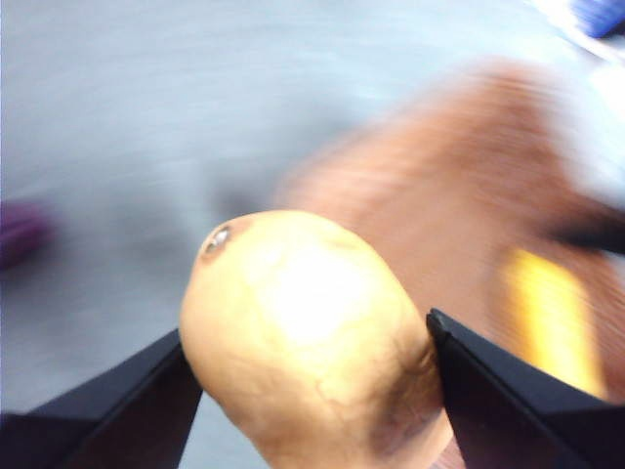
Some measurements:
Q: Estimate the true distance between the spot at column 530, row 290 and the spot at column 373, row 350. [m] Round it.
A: About 0.23 m
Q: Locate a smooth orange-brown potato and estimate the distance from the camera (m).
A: column 308, row 337, 0.09 m
